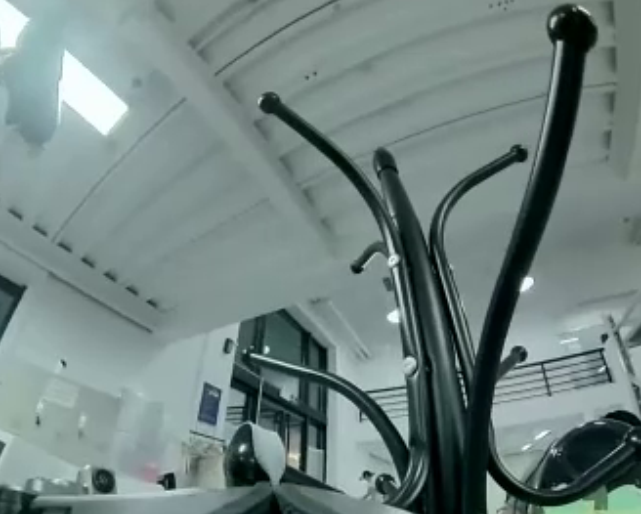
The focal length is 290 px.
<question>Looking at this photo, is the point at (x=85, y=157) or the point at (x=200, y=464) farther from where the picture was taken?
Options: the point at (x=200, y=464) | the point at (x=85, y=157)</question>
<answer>the point at (x=200, y=464)</answer>
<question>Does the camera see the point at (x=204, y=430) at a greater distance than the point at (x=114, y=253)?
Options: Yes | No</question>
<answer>Yes</answer>
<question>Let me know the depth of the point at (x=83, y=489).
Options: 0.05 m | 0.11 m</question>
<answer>0.11 m</answer>
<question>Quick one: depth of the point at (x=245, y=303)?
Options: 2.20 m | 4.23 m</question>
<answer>2.20 m</answer>
